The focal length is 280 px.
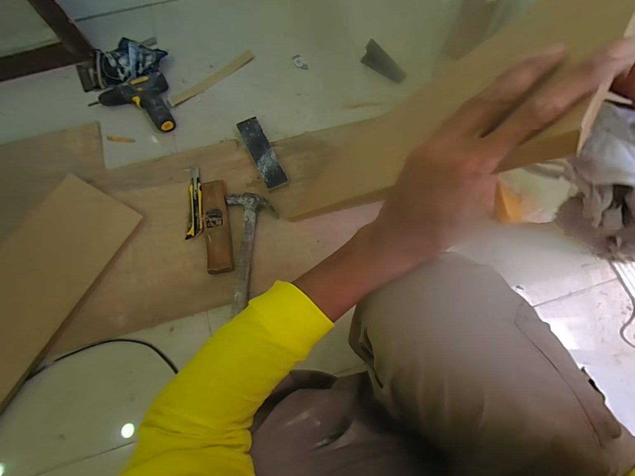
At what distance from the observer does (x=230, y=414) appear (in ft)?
0.762

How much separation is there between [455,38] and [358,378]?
2.643 feet

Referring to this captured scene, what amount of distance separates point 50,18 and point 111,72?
0.206 m

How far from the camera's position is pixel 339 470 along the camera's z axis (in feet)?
0.877

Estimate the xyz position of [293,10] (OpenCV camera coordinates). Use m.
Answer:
(-0.083, -0.778, 0.973)

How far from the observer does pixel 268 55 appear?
89.4 cm

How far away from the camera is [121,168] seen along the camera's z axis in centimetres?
76.0

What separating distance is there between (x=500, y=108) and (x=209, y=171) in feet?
2.299

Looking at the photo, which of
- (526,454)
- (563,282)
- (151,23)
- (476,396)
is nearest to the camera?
(476,396)

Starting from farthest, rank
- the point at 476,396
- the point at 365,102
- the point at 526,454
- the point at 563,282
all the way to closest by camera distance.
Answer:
the point at 365,102 → the point at 563,282 → the point at 526,454 → the point at 476,396

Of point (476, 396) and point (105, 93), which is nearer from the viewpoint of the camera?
point (476, 396)

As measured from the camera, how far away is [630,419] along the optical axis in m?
0.599

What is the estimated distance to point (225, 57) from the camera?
91.5 cm

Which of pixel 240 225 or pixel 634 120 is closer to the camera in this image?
pixel 634 120

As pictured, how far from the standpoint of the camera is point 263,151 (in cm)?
74.8

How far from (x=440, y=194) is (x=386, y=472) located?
0.922 ft

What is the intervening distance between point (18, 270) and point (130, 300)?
8.58 inches

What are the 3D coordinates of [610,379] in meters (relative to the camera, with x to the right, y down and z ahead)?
(0.638, 0.308, 0.619)

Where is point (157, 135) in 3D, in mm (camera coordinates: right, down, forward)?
(-453, -291, 804)

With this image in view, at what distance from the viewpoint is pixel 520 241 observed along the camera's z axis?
671 mm

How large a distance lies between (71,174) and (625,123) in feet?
3.531

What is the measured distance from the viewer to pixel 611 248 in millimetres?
257

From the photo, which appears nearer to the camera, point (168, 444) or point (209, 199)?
point (168, 444)
